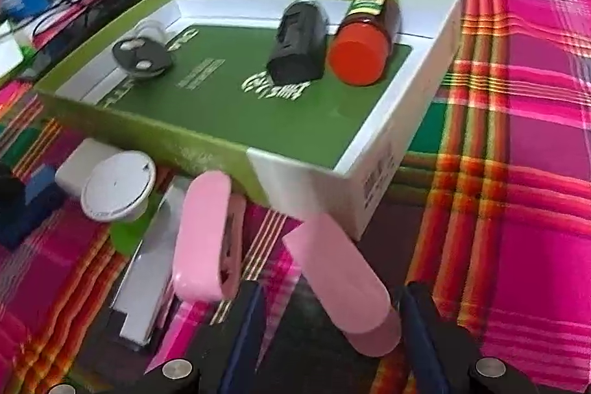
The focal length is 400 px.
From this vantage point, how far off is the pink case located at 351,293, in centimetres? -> approximately 11.2 centimetres
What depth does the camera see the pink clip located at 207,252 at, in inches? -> approximately 5.0 inches
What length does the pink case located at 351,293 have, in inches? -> approximately 1.9 inches
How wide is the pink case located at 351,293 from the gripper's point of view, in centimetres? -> approximately 1.8 centimetres
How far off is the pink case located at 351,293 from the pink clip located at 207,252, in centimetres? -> approximately 5.0 centimetres
